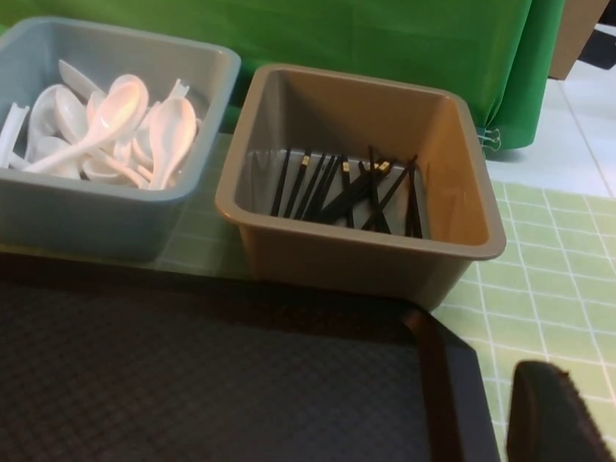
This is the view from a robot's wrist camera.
Question: Who's closer to the camera, the spot at x=307, y=96 or the tray @ x=102, y=368?
Answer: The tray @ x=102, y=368, by the look of it.

Question: What distance is there between the spot at x=267, y=322 and the tray @ x=102, y=368?
Answer: About 125 millimetres apart.

Question: Camera distance of the spot at x=111, y=106?
Answer: That's 692 millimetres.

Question: Between the spot at x=601, y=77 and the spot at x=267, y=322, which is at greater depth?
Answer: The spot at x=601, y=77 is further away.

Question: Quick one: depth of the spot at x=438, y=90?
Answer: 714 millimetres, roughly.

Question: What's the distance from my viewpoint to the spot at x=606, y=237?
Answer: Around 696 millimetres.

Question: Tell me how far into the scene the spot at x=588, y=133 sits, measured from the camera.
Answer: Roughly 922 millimetres.

